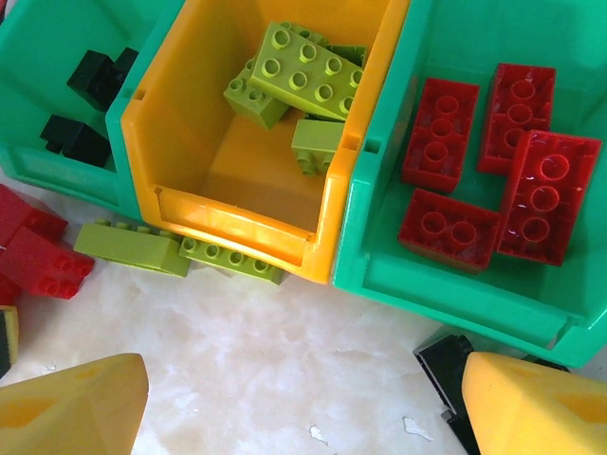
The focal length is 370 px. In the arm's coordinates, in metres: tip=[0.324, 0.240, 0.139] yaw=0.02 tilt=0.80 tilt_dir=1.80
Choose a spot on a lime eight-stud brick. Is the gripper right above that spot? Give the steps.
Lime eight-stud brick: pixel (296, 70)
Spot straight below the gripper: (349, 363)
Error right in the picture ~ -0.018 m
Error up in the picture ~ 0.151 m
Picture right, in the arm's axes = (cos(yaw), sin(yaw)) = (cos(0.02), sin(0.02)) = (1.000, 0.020)
Picture up, in the arm's axes = (-sin(yaw), cos(yaw)) = (-0.020, 1.000)
Move = error right * picture right + error up * picture up = -0.018 * (1.000, 0.020) + 0.151 * (-0.020, 1.000) = (-0.021, 0.151) m
Target = tip + move = (0.324, 0.240) + (-0.021, 0.151) = (0.303, 0.391) m
Length of the move = sqrt((-0.021)**2 + 0.151**2) = 0.152 m
Lined up (within 0.02 m)? 0.152 >= 0.02, so no
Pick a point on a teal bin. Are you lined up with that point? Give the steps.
Teal bin: pixel (544, 310)
Spot straight below the gripper: (349, 363)
Error right in the picture ~ 0.090 m
Error up in the picture ~ 0.022 m
Picture right, in the arm's axes = (cos(yaw), sin(yaw)) = (cos(0.02), sin(0.02)) = (1.000, 0.020)
Picture up, in the arm's axes = (-sin(yaw), cos(yaw)) = (-0.020, 1.000)
Move = error right * picture right + error up * picture up = 0.090 * (1.000, 0.020) + 0.022 * (-0.020, 1.000) = (0.090, 0.024) m
Target = tip + move = (0.324, 0.240) + (0.090, 0.024) = (0.414, 0.264) m
Length of the move = sqrt(0.090**2 + 0.024**2) = 0.093 m
Lined up (within 0.02 m)? 0.093 >= 0.02, so no
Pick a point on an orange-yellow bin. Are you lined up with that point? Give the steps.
Orange-yellow bin: pixel (220, 180)
Spot straight below the gripper: (349, 363)
Error right in the picture ~ -0.083 m
Error up in the picture ~ 0.119 m
Picture right, in the arm's axes = (cos(yaw), sin(yaw)) = (cos(0.02), sin(0.02)) = (1.000, 0.020)
Picture up, in the arm's axes = (-sin(yaw), cos(yaw)) = (-0.020, 1.000)
Move = error right * picture right + error up * picture up = -0.083 * (1.000, 0.020) + 0.119 * (-0.020, 1.000) = (-0.085, 0.117) m
Target = tip + move = (0.324, 0.240) + (-0.085, 0.117) = (0.239, 0.357) m
Length of the move = sqrt((-0.085)**2 + 0.117**2) = 0.145 m
Lined up (within 0.02 m)? 0.145 >= 0.02, so no
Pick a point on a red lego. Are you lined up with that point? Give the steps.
Red lego: pixel (553, 165)
Spot straight below the gripper: (349, 363)
Error right in the picture ~ 0.109 m
Error up in the picture ~ 0.094 m
Picture right, in the arm's axes = (cos(yaw), sin(yaw)) = (cos(0.02), sin(0.02)) = (1.000, 0.020)
Picture up, in the arm's axes = (-sin(yaw), cos(yaw)) = (-0.020, 1.000)
Move = error right * picture right + error up * picture up = 0.109 * (1.000, 0.020) + 0.094 * (-0.020, 1.000) = (0.107, 0.096) m
Target = tip + move = (0.324, 0.240) + (0.107, 0.096) = (0.431, 0.336) m
Length of the move = sqrt(0.107**2 + 0.096**2) = 0.144 m
Lined up (within 0.02 m)? 0.144 >= 0.02, so no
